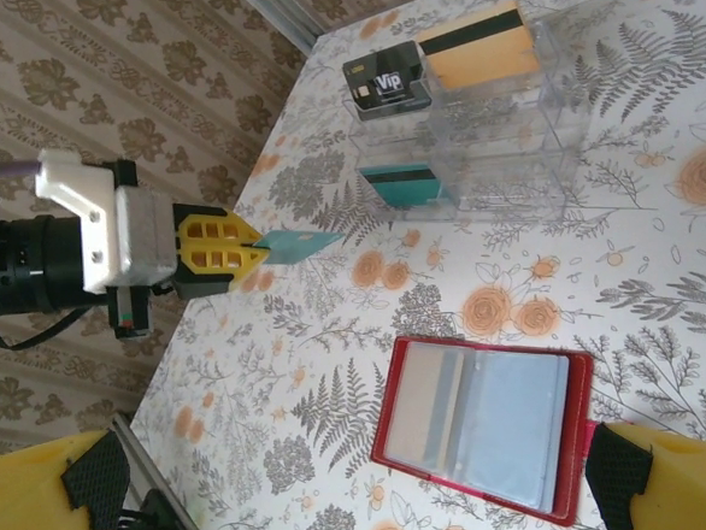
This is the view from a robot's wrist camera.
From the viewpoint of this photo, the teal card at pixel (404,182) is 17.4 in away.
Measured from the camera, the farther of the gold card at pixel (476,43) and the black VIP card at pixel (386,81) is the black VIP card.
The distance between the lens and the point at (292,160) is 27.2 in.
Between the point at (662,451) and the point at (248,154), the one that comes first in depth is the point at (662,451).
